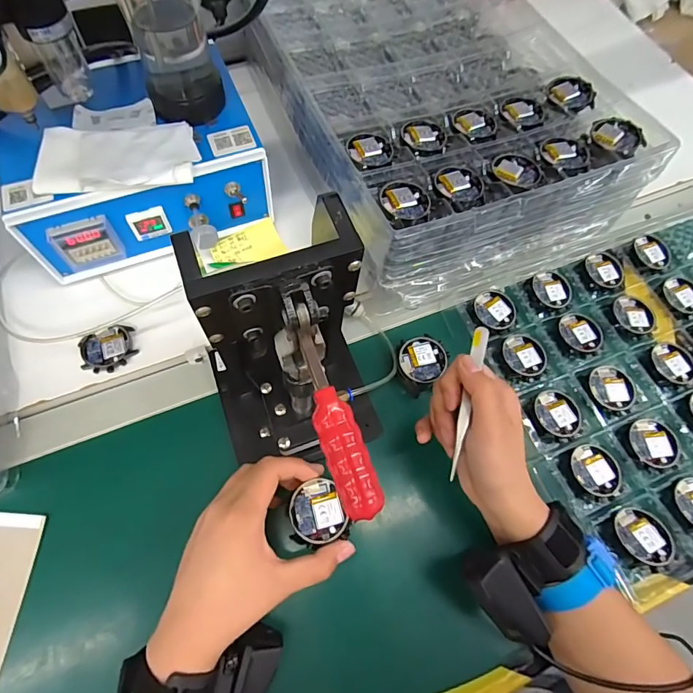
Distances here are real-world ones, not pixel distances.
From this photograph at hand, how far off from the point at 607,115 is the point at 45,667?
690 mm

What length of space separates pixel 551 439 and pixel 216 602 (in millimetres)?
314

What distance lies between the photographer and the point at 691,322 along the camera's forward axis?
491mm

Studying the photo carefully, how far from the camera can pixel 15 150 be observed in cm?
37.5

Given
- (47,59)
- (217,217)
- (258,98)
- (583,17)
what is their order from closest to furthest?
(47,59), (217,217), (258,98), (583,17)

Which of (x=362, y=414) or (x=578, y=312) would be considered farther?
(x=578, y=312)

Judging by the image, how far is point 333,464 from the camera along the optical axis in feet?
0.646

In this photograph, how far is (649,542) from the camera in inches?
15.25

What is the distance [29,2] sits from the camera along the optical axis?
0.281m

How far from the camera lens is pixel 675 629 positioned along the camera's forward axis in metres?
1.029

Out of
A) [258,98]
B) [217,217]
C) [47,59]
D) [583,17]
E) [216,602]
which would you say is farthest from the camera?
[583,17]

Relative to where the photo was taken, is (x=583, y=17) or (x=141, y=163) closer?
(x=141, y=163)

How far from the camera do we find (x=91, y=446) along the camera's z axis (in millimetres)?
389

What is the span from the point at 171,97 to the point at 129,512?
14.61 inches

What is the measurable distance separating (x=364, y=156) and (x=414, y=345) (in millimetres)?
186

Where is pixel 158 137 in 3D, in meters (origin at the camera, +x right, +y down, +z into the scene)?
(-0.165, -0.184, 0.364)

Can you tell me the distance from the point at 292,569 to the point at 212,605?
5.5 centimetres

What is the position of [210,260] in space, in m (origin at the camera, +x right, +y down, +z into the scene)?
(-0.146, -0.093, 0.454)

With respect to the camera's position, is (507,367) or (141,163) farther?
(507,367)

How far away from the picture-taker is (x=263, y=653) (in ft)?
1.008

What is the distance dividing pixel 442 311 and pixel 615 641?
0.964 feet

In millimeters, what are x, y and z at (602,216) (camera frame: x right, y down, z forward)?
(265, -137, 462)

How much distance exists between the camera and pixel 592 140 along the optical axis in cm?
42.4
